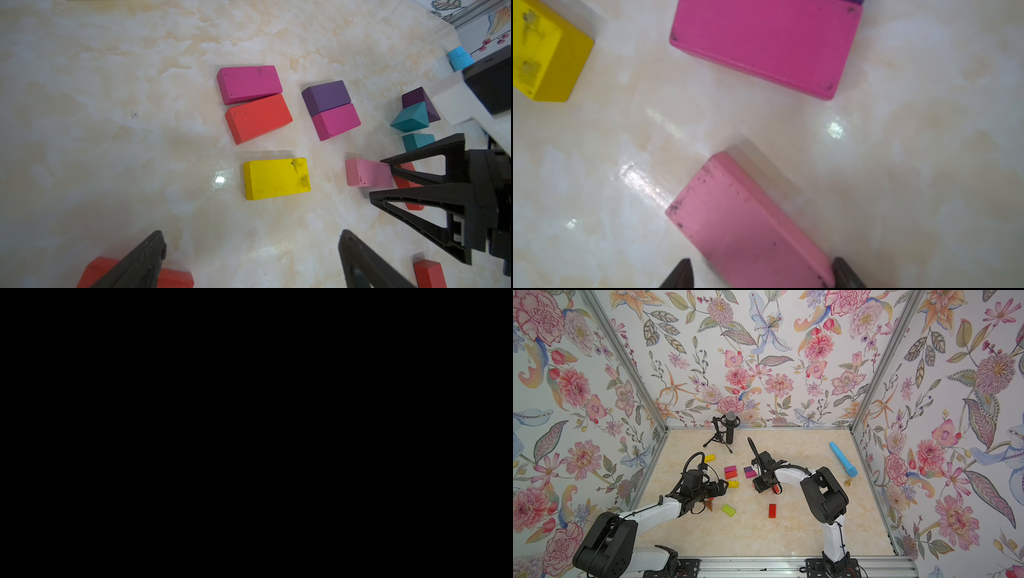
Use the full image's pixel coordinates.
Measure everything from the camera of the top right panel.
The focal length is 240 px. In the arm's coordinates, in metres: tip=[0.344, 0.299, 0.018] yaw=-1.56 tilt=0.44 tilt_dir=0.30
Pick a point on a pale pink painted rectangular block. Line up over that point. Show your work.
Pale pink painted rectangular block: pixel (744, 241)
Where the gripper would land: (762, 276)
Offset right in the picture ≈ -0.005 m
Offset up in the picture ≈ 0.018 m
Picture right, in the arm's axes = (cos(yaw), sin(yaw)) = (cos(-1.56), sin(-1.56)) = (0.011, -1.000)
Picture up, in the arm's axes = (-sin(yaw), cos(yaw)) = (1.000, 0.011)
Move = offset right × picture right + offset up × picture up = -0.005 × (0.011, -1.000) + 0.018 × (1.000, 0.011) = (0.018, 0.005) m
Goal = tip + move = (0.344, 0.299) + (0.018, 0.005) = (0.362, 0.304) m
Distance to move = √(0.018² + 0.005²) = 0.019 m
Already lined up (within 0.02 m)? 0.019 < 0.02, so yes
